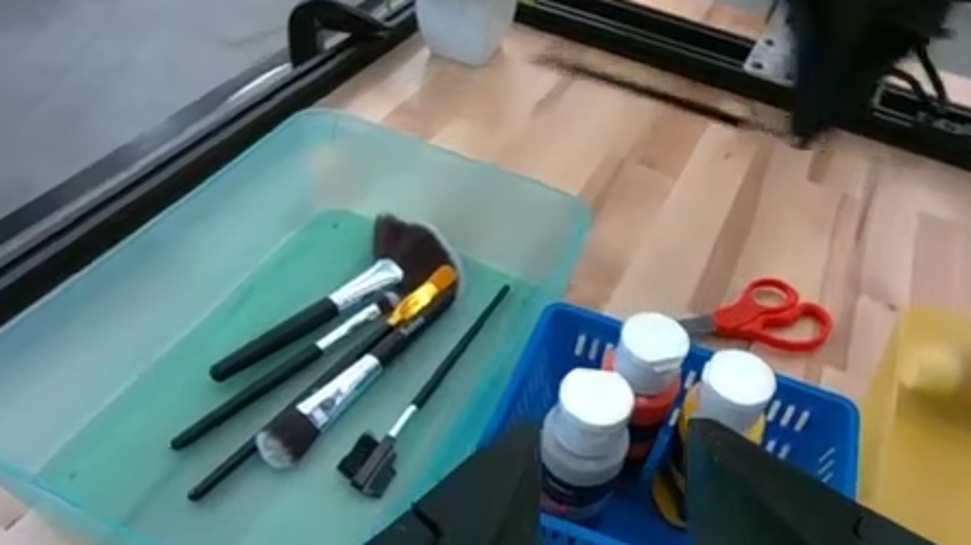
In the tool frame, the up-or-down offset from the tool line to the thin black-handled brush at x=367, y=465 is 12.0 centimetres down.
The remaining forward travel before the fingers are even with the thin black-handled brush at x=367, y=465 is 19.1 centimetres.
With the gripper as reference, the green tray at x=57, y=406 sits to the left.
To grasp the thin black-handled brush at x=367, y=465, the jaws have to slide left.
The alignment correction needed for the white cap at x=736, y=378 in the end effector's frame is 6.0 centimetres right and 5.6 centimetres down.
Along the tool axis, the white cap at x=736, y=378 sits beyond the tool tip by 15.1 centimetres.
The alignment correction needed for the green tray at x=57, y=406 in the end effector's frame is 23.6 centimetres left and 8.9 centimetres down.
